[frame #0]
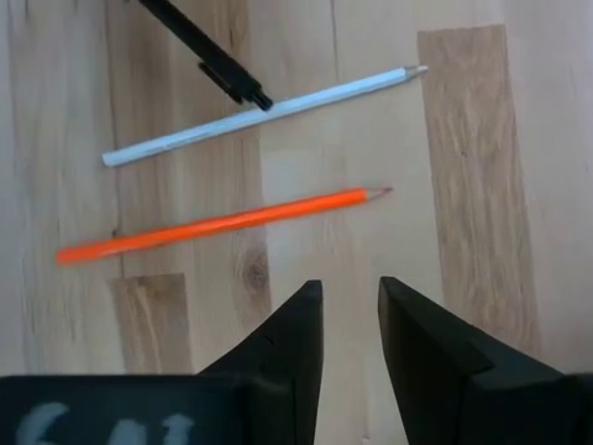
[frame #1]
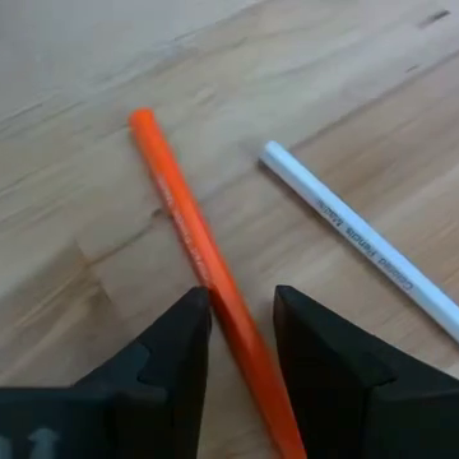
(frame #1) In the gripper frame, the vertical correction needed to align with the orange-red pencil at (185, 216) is 2 centimetres up.
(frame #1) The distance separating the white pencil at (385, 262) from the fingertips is 5 centimetres.
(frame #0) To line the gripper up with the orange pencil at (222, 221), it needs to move 6 centimetres left.
